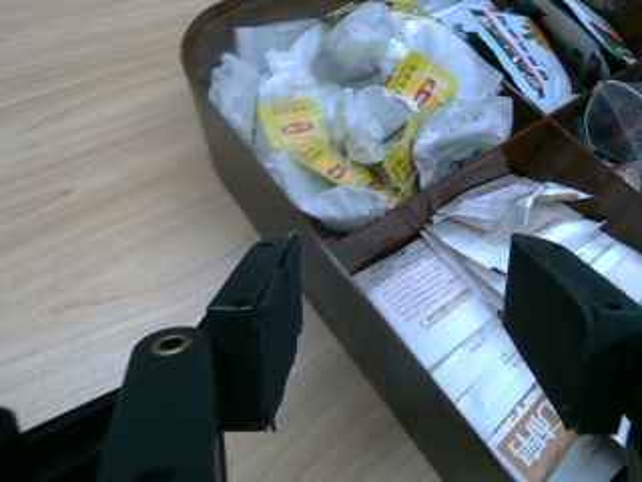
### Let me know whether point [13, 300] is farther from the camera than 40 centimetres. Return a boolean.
False

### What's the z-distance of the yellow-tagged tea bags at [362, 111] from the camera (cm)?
17.7 centimetres

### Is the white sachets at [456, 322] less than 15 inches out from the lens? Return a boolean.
True

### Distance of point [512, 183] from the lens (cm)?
19.1 centimetres

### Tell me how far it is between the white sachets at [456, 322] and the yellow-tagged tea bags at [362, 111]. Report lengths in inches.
3.7 inches

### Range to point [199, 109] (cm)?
18.8 centimetres

